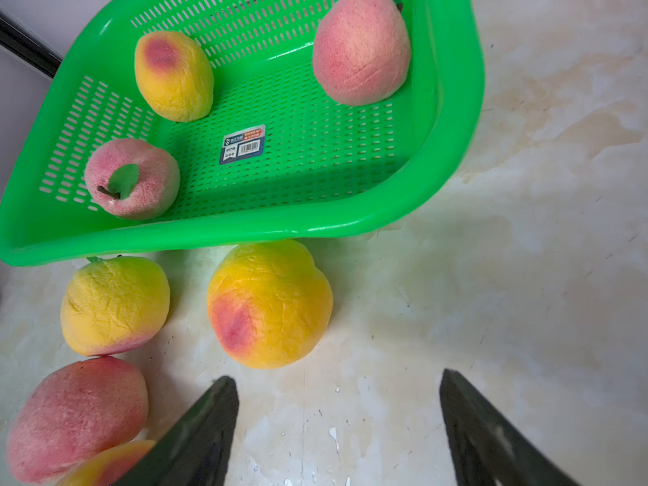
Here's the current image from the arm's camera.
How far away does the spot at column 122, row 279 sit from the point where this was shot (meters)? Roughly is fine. It's about 0.22 meters away.
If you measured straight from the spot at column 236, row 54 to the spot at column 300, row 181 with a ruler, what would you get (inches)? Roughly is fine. About 7 inches, straight-line.
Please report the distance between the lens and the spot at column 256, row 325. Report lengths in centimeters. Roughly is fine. 15 centimeters or so.
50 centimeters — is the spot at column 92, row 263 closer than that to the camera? yes
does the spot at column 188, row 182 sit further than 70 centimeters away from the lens no
